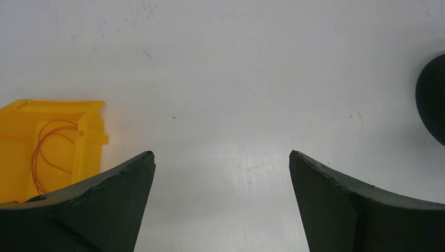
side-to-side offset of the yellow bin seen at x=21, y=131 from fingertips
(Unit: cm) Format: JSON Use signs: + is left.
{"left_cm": 29.5}
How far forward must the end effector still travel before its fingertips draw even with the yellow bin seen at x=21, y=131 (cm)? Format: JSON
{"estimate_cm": 12.1}
